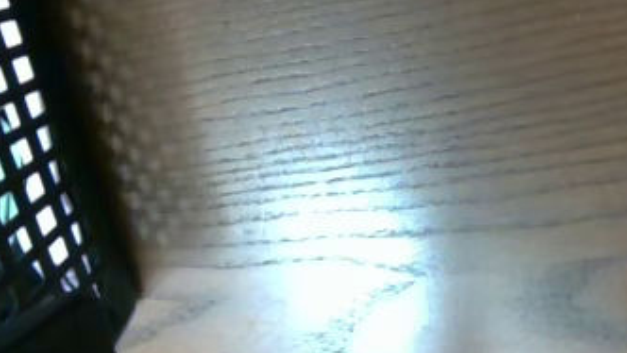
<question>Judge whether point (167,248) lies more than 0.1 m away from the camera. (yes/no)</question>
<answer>Yes.</answer>
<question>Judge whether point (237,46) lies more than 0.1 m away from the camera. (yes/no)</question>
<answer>Yes.</answer>
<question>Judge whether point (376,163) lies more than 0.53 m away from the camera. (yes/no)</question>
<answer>No.</answer>
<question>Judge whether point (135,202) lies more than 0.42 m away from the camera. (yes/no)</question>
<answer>No.</answer>
